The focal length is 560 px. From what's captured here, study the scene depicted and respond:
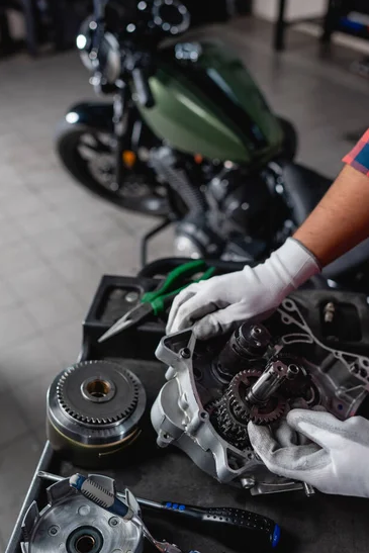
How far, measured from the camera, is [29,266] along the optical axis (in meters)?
2.11

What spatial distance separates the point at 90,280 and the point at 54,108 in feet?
5.09

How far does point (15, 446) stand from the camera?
149 cm

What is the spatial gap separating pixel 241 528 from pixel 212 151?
120 cm

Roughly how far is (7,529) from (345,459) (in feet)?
3.19

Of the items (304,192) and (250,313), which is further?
(304,192)

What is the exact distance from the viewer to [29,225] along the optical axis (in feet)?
7.58

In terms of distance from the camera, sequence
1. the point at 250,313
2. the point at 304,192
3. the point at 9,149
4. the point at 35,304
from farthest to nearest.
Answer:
the point at 9,149
the point at 35,304
the point at 304,192
the point at 250,313

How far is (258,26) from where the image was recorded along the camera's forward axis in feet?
14.7

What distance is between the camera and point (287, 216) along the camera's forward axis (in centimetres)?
153

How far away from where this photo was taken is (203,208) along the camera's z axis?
5.96 ft

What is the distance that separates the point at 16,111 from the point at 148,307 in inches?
105

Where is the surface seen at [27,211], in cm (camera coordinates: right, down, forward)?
(-67, -28, 239)

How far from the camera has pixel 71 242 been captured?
2239 millimetres

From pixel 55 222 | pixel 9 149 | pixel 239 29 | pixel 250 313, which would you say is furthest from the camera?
pixel 239 29

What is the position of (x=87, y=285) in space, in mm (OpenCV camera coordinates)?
(-352, 33, 2027)

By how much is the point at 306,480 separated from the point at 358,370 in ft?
0.56

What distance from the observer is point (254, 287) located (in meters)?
0.85

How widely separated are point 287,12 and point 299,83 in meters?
1.25

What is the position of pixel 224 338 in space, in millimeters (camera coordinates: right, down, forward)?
(56, 86, 778)

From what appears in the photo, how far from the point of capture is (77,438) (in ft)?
2.20

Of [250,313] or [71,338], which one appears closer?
[250,313]

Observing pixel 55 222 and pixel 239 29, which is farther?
pixel 239 29
